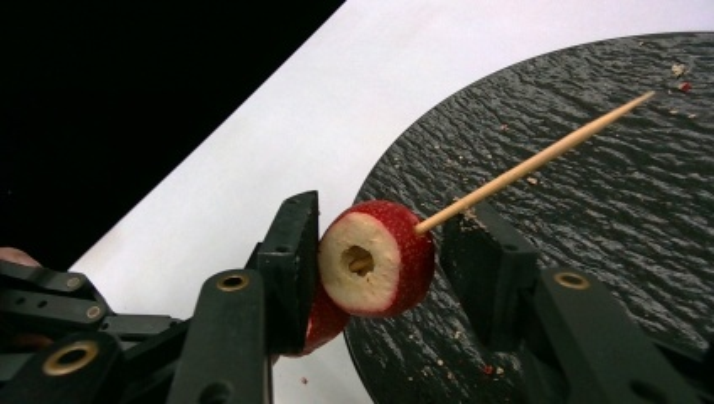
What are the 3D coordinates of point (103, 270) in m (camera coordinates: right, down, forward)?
(-0.266, 0.072, 0.383)

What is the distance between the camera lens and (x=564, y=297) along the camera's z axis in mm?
64

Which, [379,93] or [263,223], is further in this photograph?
[379,93]

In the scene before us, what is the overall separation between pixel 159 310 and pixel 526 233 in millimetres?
269

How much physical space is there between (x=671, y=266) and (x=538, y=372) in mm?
97

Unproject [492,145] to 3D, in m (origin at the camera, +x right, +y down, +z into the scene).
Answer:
(0.072, -0.030, 0.193)

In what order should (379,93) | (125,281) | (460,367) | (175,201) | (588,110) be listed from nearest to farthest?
1. (460,367)
2. (588,110)
3. (379,93)
4. (125,281)
5. (175,201)

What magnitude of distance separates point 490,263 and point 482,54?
242 mm

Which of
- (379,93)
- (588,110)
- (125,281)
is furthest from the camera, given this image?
(125,281)

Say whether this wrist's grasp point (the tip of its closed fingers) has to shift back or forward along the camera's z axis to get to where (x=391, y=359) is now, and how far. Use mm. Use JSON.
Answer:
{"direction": "forward", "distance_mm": 32}

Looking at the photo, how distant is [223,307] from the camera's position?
0.062 metres

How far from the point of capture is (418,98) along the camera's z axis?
11.01 inches

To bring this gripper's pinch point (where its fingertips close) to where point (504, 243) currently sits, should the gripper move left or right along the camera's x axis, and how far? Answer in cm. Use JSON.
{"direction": "right", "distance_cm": 2.1}

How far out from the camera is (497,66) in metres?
0.255

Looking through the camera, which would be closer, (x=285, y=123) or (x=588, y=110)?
(x=588, y=110)

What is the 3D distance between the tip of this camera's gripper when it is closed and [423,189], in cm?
9.1

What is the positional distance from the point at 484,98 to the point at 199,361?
200mm

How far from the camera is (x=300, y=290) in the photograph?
77 mm

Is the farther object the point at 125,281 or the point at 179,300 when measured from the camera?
the point at 125,281

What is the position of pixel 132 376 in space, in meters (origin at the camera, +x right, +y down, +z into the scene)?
(-0.038, 0.029, 0.061)

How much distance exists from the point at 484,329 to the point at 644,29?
0.225 m

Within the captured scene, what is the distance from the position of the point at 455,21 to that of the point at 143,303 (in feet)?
1.182

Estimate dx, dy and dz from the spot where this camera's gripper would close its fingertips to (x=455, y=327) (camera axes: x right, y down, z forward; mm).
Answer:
(31, 44, 33)

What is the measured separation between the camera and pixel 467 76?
10.47 inches

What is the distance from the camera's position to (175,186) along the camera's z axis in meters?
0.424

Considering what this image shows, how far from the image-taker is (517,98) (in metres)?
0.198

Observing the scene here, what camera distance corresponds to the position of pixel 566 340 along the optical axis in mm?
56
